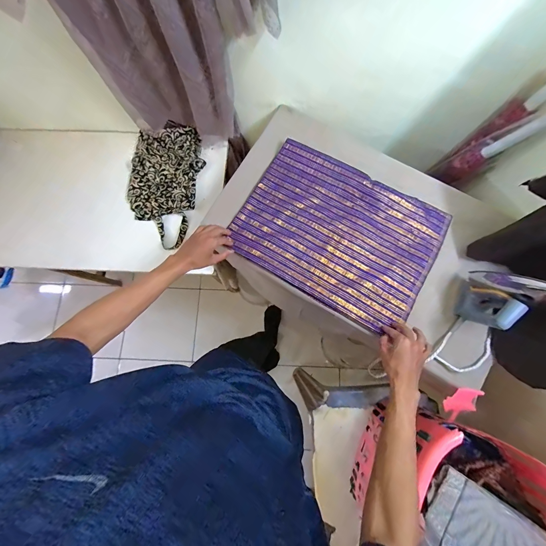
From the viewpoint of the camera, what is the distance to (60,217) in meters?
1.196

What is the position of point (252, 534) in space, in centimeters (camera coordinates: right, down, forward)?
(-1.9, 25.1, 24.6)

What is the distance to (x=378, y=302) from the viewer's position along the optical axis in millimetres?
625

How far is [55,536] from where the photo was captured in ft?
0.538

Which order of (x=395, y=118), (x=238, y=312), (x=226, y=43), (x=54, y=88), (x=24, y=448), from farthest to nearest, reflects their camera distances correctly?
1. (x=238, y=312)
2. (x=54, y=88)
3. (x=395, y=118)
4. (x=226, y=43)
5. (x=24, y=448)

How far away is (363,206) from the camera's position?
66.7 cm

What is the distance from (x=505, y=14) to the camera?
1.821 feet

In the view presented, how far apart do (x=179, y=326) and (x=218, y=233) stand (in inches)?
40.51

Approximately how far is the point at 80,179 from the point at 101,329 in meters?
1.129

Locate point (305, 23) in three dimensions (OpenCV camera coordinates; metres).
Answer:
(0.073, -0.566, 0.583)

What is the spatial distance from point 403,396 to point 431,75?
775 millimetres

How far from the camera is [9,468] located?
19.0 centimetres

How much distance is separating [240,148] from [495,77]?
737 mm

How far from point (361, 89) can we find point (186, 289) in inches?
47.66

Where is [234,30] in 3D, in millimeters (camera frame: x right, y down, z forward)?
(-84, -527, 558)

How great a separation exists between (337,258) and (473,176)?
559 millimetres

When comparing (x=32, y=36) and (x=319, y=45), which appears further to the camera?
(x=32, y=36)

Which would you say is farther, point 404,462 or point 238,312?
point 238,312

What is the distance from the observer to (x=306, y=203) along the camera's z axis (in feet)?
2.245

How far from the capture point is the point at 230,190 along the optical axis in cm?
72.6

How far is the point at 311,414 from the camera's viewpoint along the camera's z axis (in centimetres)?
94.4

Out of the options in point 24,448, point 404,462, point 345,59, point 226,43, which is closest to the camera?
point 24,448

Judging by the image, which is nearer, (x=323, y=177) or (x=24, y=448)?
(x=24, y=448)
